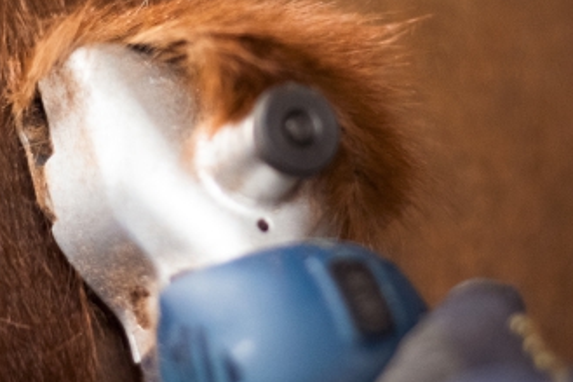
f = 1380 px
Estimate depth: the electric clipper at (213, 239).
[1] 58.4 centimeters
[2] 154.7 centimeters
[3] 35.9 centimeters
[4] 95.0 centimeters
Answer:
3
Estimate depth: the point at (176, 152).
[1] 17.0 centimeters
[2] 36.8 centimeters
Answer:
2
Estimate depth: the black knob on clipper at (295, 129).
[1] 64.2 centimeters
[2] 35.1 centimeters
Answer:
2
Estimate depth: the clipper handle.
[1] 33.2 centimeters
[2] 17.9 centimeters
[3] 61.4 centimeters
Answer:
1
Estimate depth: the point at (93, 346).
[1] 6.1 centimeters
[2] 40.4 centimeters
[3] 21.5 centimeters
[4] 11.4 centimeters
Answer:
2
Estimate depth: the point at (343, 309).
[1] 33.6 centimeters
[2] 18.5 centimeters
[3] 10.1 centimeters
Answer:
1
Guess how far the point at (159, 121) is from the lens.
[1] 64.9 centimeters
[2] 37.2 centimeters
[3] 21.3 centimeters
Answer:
2
